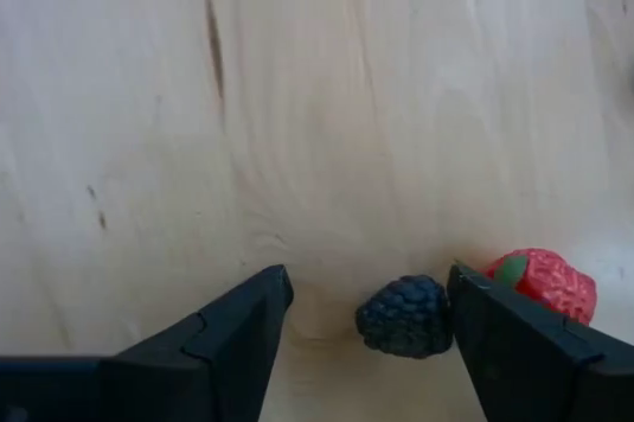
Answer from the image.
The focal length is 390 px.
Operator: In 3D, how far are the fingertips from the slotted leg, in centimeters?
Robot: No slotted leg in view, so I can't say.
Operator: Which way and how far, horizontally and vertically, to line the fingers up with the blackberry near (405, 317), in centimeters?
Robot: Shift it 1.2cm right and 0.7cm down.
